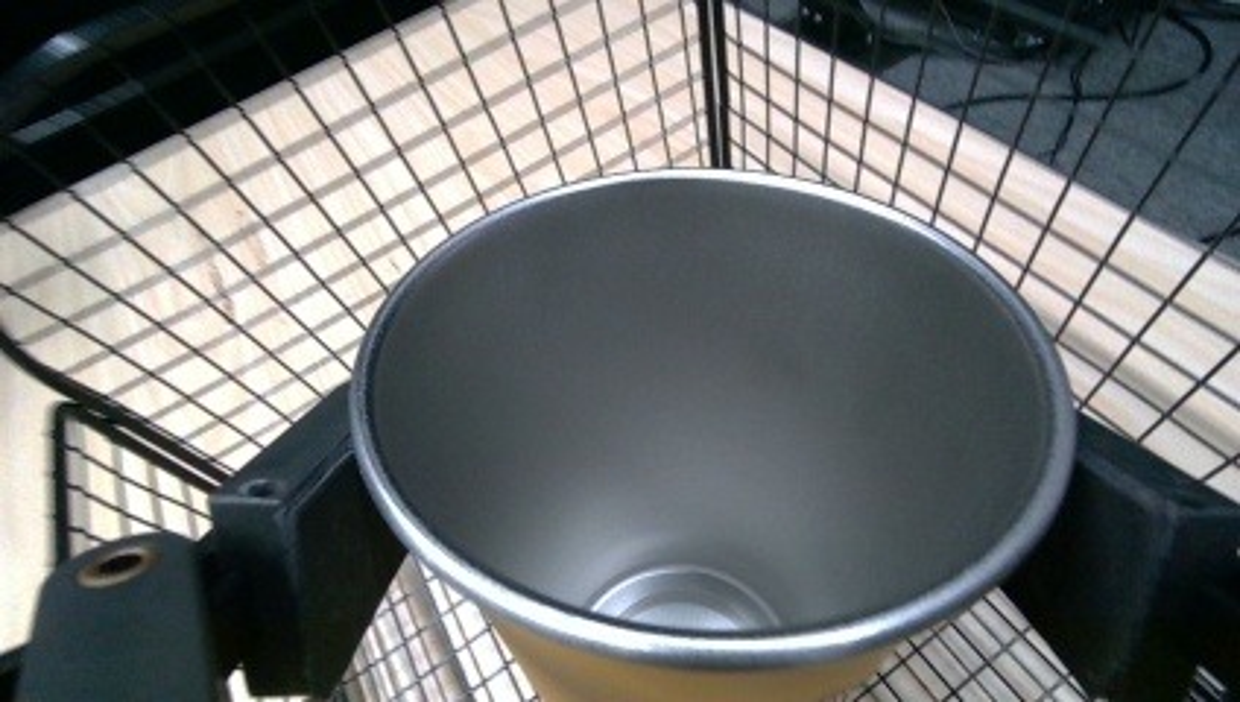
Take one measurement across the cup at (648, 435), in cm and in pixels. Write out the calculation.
True size ≈ 7.3 cm
Edges: (355, 435), (1074, 435)
Size in the image = 1074 − 355 = 719 px
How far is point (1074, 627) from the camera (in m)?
0.07
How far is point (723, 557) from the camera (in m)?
0.14
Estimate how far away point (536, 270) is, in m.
0.10
